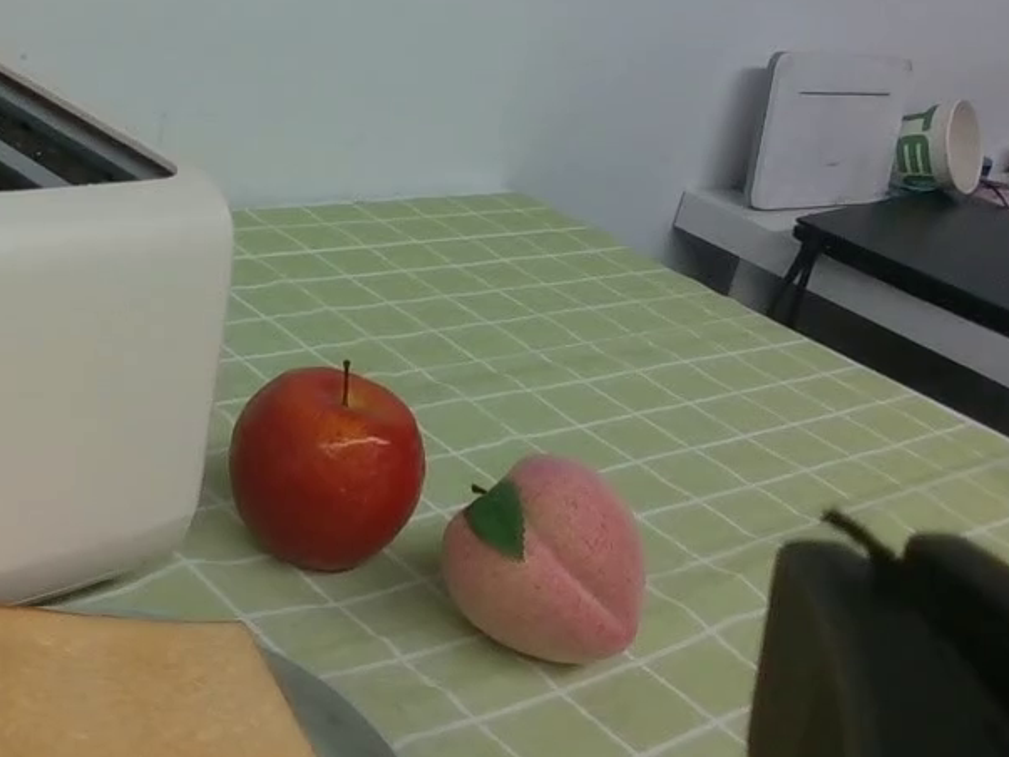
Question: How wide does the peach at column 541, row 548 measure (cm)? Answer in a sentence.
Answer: It's about 7.8 centimeters across.

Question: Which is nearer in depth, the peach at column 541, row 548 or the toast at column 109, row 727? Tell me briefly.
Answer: the toast

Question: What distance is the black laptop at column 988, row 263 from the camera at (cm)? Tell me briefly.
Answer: Close to 126.2 centimeters.

